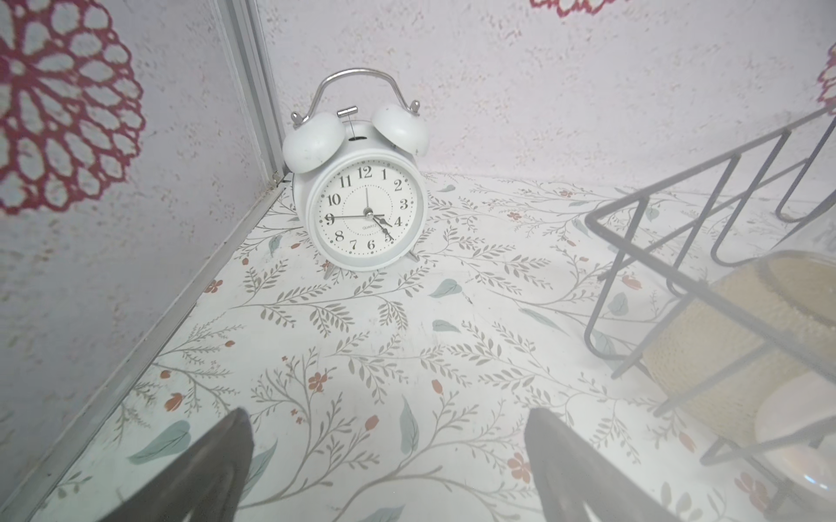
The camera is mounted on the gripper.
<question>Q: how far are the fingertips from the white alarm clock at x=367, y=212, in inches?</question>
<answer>6.5</answer>
